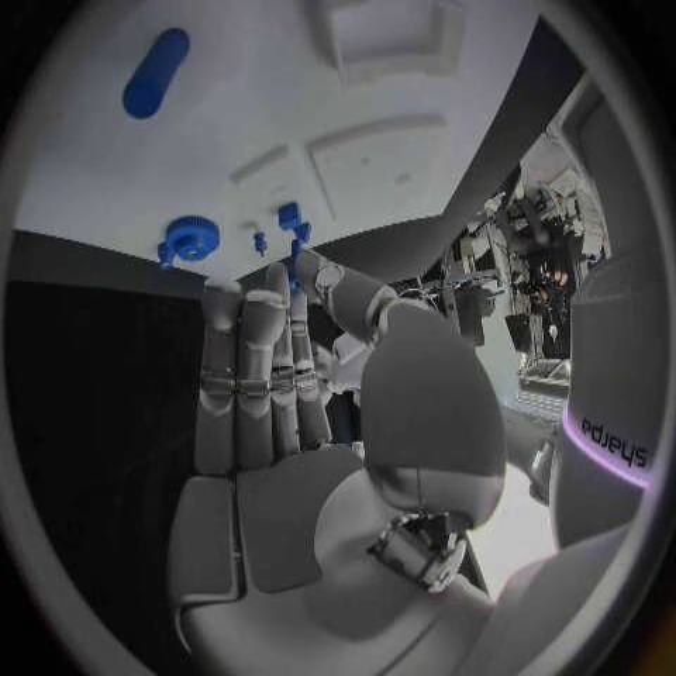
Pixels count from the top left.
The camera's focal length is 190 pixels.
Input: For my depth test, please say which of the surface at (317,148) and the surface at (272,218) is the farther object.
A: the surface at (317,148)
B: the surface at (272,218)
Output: B
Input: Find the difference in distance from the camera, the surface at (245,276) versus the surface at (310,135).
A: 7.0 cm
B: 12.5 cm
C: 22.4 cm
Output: C
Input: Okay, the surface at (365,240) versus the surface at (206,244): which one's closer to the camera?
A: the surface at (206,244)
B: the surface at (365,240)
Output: A
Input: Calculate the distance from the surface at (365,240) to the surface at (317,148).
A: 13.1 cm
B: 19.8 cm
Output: B
